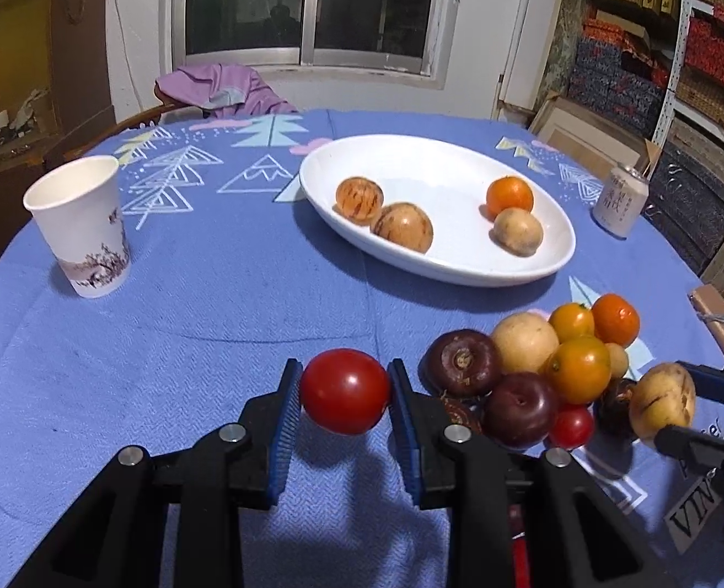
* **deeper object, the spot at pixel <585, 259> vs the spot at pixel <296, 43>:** spot at pixel <296, 43>
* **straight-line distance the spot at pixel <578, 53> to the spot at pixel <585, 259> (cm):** 159.5
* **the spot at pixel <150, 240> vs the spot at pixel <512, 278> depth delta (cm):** 3.9
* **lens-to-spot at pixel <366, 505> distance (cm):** 12.9
